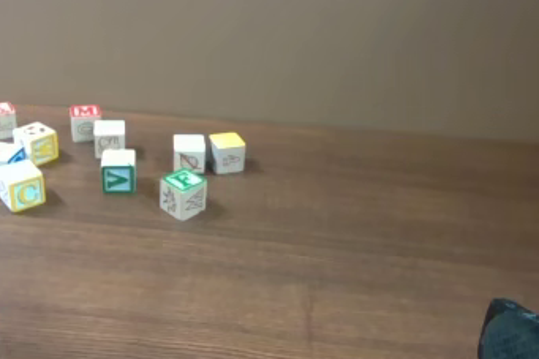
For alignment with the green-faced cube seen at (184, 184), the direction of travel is left.
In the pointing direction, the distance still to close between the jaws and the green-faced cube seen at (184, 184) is 30.6 centimeters.
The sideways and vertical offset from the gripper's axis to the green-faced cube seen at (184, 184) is 4.4 centimeters left and 14.7 centimeters down.
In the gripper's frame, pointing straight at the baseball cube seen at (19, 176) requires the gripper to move down.
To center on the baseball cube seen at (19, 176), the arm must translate left.
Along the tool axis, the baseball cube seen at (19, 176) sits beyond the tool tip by 30.3 centimeters.
